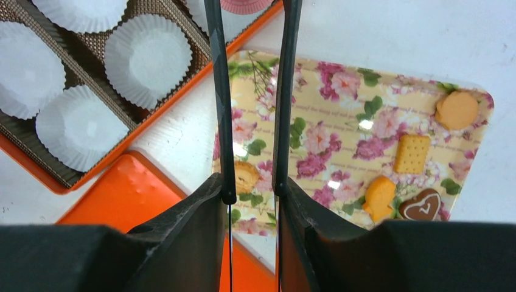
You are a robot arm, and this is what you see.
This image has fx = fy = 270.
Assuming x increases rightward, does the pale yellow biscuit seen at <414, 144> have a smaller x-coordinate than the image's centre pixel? No.
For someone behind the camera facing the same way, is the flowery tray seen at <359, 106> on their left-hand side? No.
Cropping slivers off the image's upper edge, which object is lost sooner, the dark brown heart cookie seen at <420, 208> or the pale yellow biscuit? The pale yellow biscuit.
